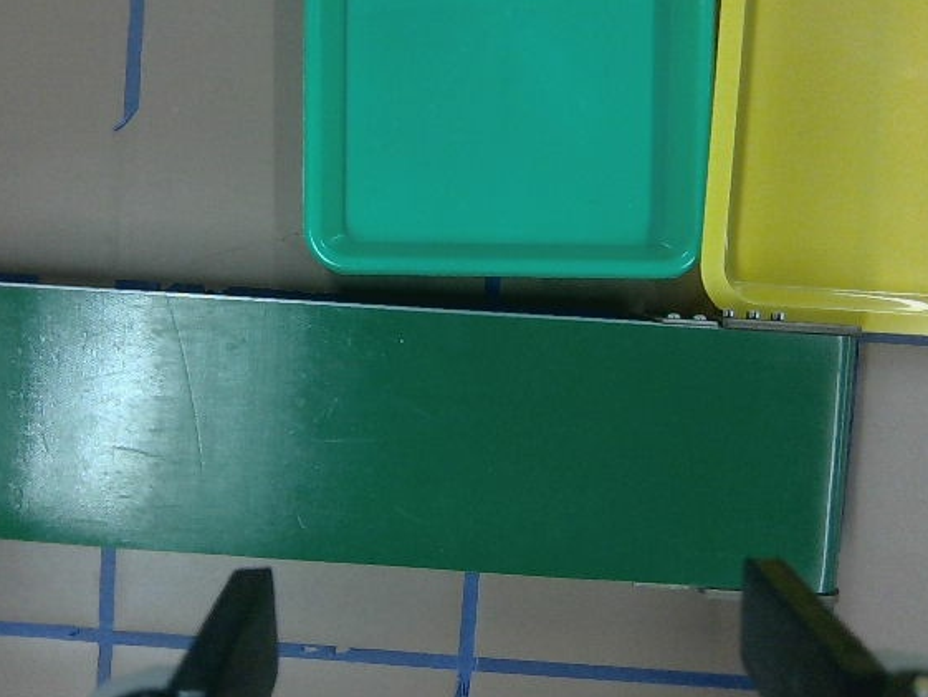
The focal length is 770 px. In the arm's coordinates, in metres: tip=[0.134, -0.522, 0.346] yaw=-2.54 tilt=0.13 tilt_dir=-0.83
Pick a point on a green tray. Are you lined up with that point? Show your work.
Green tray: pixel (507, 70)
Where the gripper would land: (479, 411)
Offset right in the picture ≈ 0.025 m
Offset up in the picture ≈ 0.212 m
Picture right, in the arm's axes = (cos(yaw), sin(yaw)) = (cos(-2.54), sin(-2.54)) = (-0.824, -0.566)
Picture up, in the arm's axes = (-sin(yaw), cos(yaw)) = (0.566, -0.824)
Move = offset right × picture right + offset up × picture up = 0.025 × (-0.824, -0.566) + 0.212 × (0.566, -0.824) = (0.099, -0.189) m
Goal = tip + move = (0.134, -0.522) + (0.099, -0.189) = (0.233, -0.711) m
Length of the move = √(0.099² + (-0.189)²) = 0.213 m
Lined up (within 0.02 m)? 0.213 ≥ 0.02, so no
